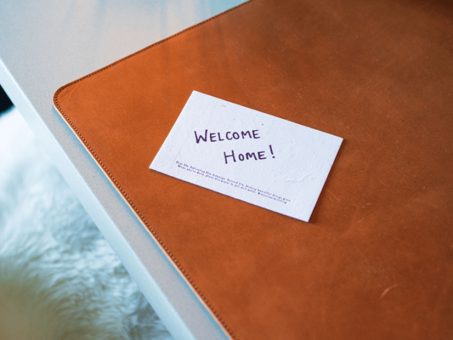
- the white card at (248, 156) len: 9.6 centimetres.
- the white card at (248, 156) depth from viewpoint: 23.2 centimetres.
